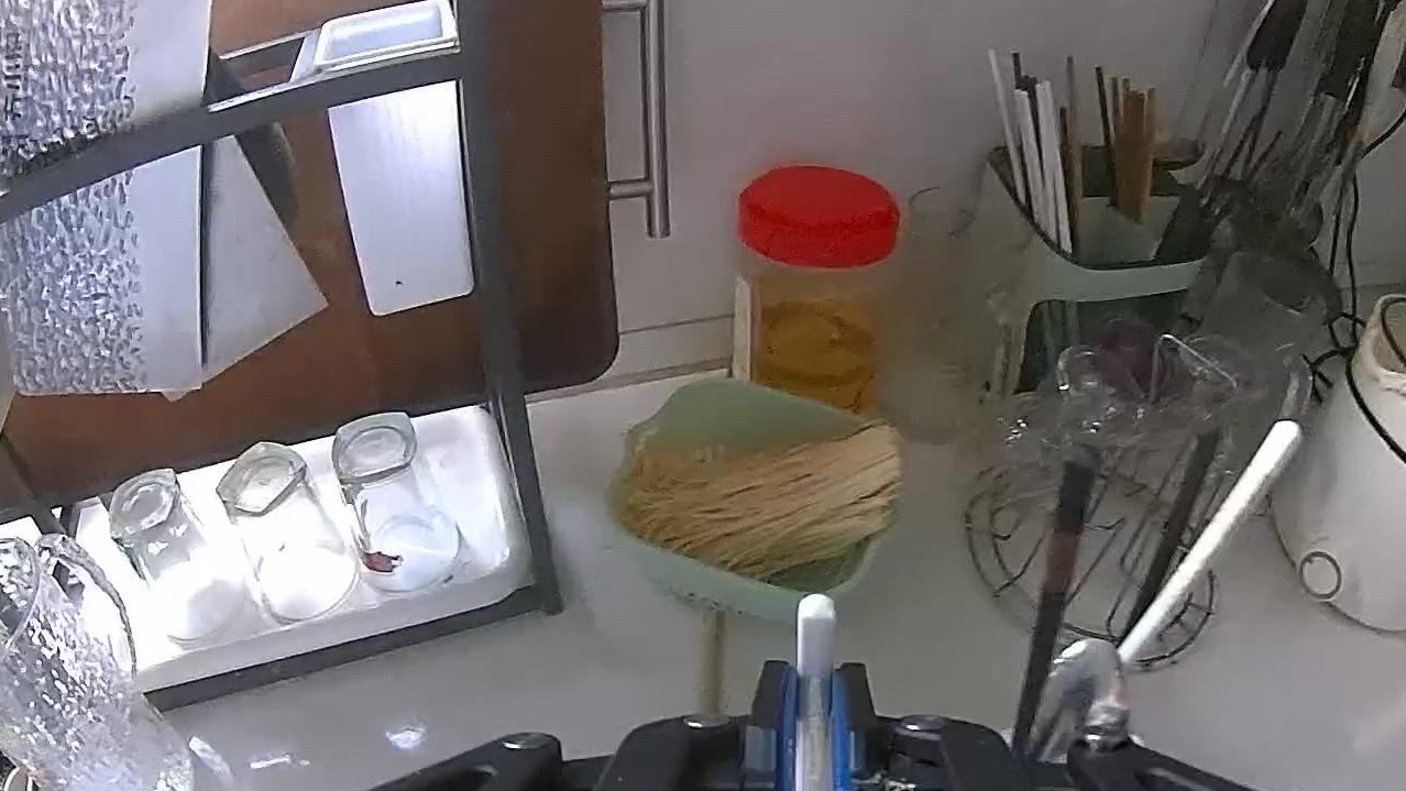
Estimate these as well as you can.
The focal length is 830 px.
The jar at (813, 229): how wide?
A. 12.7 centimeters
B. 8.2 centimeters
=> B
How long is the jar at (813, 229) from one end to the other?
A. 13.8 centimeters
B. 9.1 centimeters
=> A
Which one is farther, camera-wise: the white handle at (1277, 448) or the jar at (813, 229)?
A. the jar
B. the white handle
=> A
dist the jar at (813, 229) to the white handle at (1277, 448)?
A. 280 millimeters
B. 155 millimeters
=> A
